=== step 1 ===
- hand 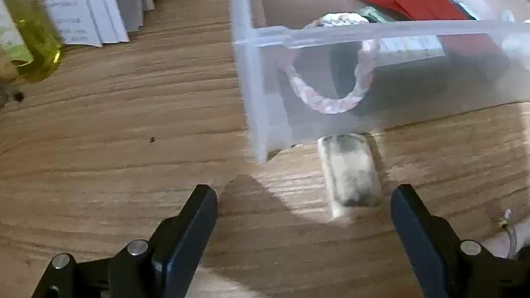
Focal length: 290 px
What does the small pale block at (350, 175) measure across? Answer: To grasp the small pale block at (350, 175), the gripper must open about 25 millimetres.
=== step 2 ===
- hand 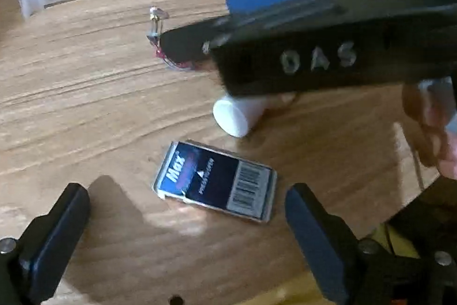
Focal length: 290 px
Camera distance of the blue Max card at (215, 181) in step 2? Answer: The range from the camera to the blue Max card at (215, 181) in step 2 is 127 millimetres.
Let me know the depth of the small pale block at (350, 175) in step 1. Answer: Measured from the camera, the small pale block at (350, 175) in step 1 is 132 millimetres away.
